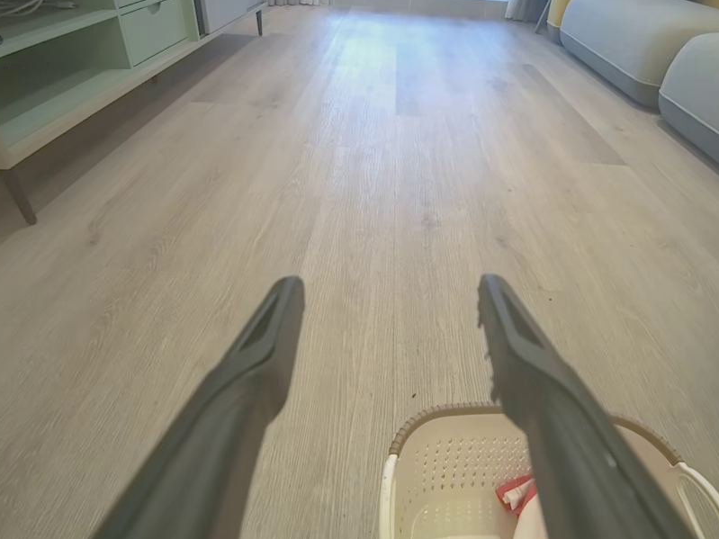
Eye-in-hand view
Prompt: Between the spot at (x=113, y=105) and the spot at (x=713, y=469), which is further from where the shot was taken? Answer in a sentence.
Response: I think the spot at (x=113, y=105).

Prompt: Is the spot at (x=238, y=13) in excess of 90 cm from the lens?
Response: yep

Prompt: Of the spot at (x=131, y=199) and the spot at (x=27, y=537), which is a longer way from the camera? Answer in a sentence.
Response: The spot at (x=131, y=199) is further.

